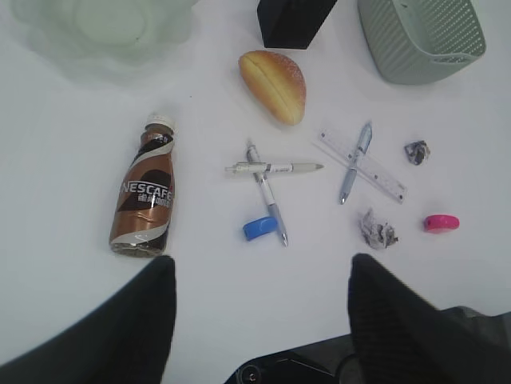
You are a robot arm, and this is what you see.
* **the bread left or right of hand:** right
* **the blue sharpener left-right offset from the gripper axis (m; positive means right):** 0.005
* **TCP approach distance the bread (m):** 0.422
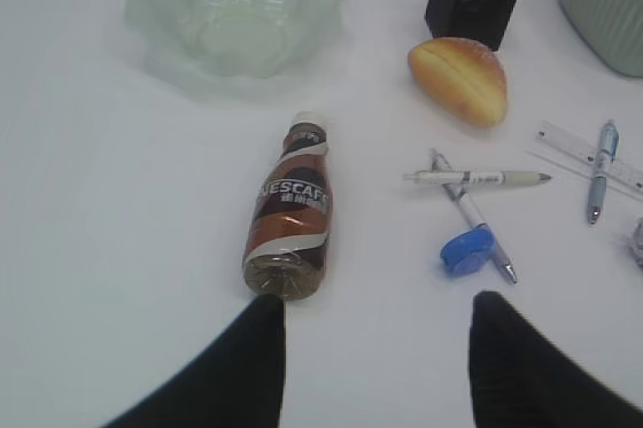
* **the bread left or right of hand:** right
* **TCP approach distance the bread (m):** 0.435
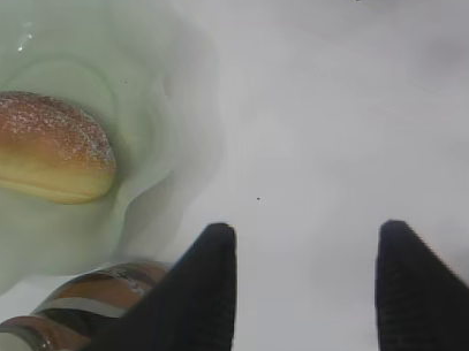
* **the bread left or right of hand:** left
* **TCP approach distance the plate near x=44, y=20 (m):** 0.289
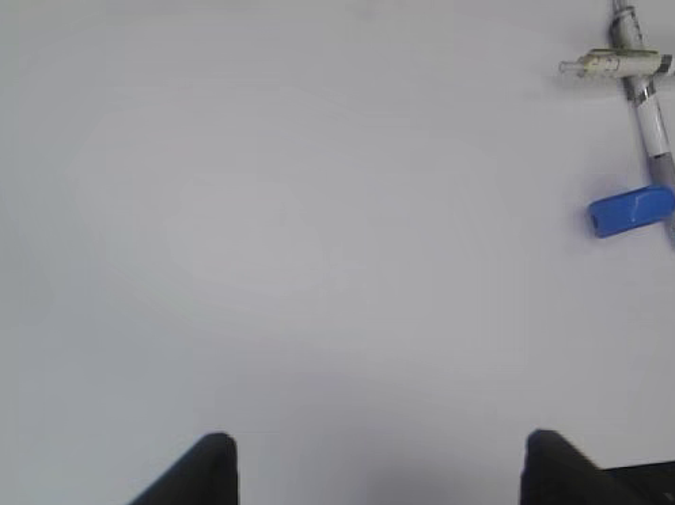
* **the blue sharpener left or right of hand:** right
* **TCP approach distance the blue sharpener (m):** 0.237
